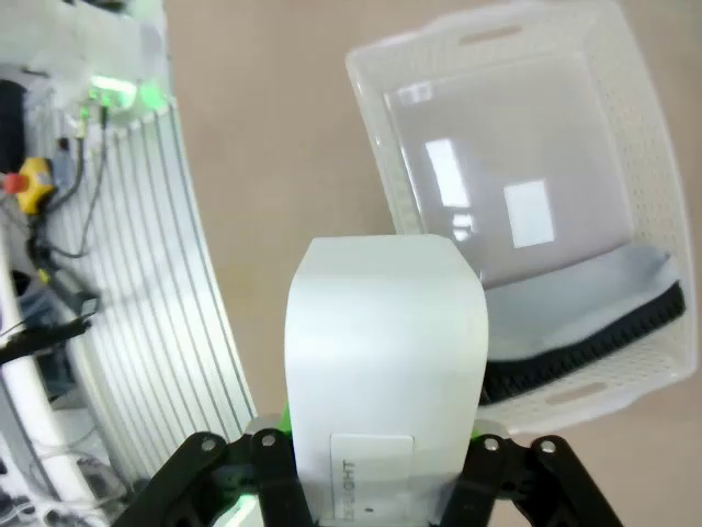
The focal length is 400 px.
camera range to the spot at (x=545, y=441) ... 9.5 cm.
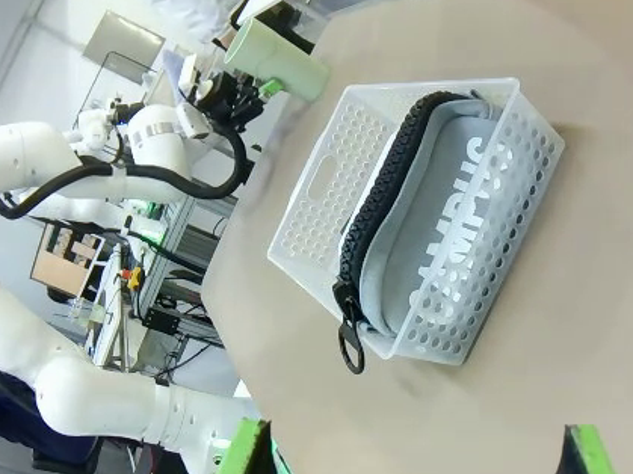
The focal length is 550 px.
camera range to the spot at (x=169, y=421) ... 84.0 cm.
